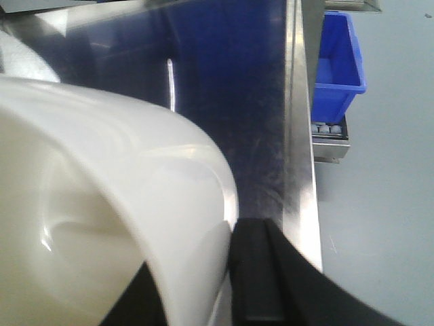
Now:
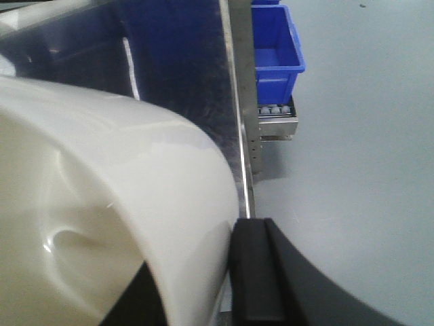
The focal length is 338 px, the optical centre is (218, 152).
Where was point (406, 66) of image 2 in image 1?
out of view
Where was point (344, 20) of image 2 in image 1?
[408, 29]
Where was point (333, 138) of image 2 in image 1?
[384, 162]
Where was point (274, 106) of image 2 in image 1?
[323, 125]
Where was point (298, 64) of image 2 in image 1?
[358, 84]
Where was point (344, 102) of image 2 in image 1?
[400, 123]
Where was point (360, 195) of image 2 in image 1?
[408, 230]
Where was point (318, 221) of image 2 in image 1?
[357, 254]
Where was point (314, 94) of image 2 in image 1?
[367, 111]
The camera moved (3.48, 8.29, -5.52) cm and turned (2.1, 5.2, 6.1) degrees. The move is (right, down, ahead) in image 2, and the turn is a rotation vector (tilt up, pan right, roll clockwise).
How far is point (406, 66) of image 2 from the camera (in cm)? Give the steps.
Match in image 1: out of view, so can't triangulate
Depth ≈ 154.8 cm
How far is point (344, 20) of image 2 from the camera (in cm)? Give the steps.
Match in image 1: (408, 29)
Lens distortion: small
Without the rotation = (408, 29) rotated by (-2.1, -5.2, -6.1) degrees = (355, 31)
Disparity in x = 355 - 344 = 11 px
Pixels from centre = 355 - 218 = 137 px
Depth = (focal length * move right - pixels from centre * move ahead) / disparity = (338 * 3.48 - 137 * (-5.52)) / 11 = (1176.24 - (-756.24)) / 11 = 1932.48 / 11 = 175.7 cm
